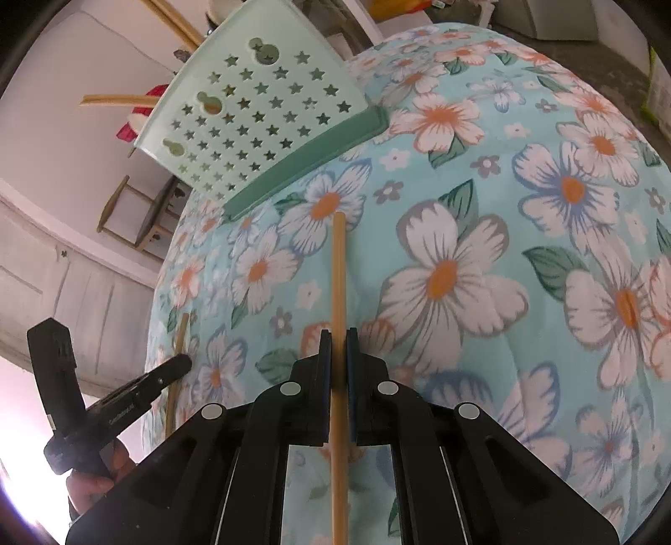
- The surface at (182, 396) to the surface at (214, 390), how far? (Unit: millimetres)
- 52 millimetres
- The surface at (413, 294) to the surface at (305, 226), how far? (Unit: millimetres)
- 85 millimetres
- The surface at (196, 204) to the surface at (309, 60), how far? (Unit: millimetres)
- 289 millimetres
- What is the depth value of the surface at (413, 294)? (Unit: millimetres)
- 108 millimetres
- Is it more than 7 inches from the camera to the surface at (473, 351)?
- no
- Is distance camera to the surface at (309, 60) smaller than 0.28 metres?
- yes
